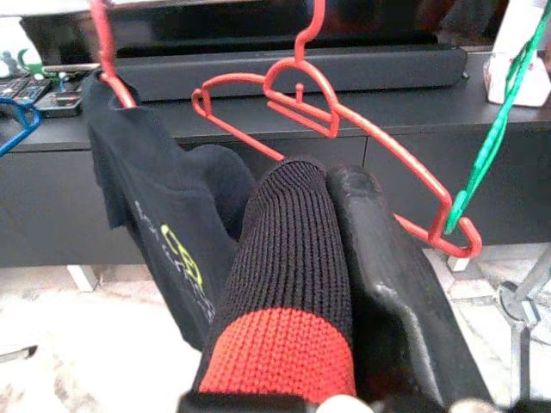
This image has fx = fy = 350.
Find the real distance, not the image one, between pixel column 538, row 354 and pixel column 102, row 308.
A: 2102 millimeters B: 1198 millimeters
B
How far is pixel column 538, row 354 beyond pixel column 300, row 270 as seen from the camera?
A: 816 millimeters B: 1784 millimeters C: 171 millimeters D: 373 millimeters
A
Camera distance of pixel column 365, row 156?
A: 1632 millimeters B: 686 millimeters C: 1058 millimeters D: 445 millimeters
B
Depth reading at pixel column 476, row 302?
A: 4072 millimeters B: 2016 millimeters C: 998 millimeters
C
